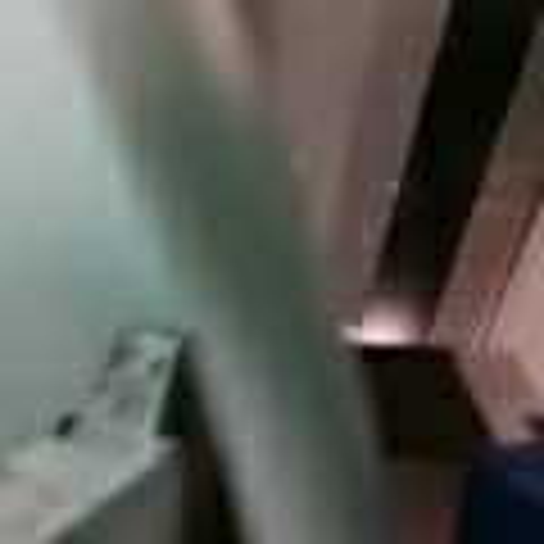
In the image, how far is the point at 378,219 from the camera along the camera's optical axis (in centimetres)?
16.8

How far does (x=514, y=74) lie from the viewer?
14.5 cm

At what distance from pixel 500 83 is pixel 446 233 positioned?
0.035 metres

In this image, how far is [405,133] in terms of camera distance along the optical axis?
0.157m

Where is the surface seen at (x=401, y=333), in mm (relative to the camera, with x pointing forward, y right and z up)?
(175, 27, -10)

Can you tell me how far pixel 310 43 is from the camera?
0.584ft

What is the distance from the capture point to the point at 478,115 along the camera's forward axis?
151 millimetres

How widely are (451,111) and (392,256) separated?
3.7cm

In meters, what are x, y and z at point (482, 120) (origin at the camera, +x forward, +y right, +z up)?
(0.151, 0.041, 0.038)

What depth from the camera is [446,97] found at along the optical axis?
0.496 ft

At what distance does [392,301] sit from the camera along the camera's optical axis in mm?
173

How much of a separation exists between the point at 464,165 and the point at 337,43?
49 mm

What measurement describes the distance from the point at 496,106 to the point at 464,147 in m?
0.011

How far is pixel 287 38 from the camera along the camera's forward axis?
0.178 meters

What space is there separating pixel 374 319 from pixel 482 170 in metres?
0.046

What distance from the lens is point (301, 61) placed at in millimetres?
180

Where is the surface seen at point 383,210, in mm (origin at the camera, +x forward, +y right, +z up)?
(167, 22, 20)

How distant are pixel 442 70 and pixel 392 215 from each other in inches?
1.37
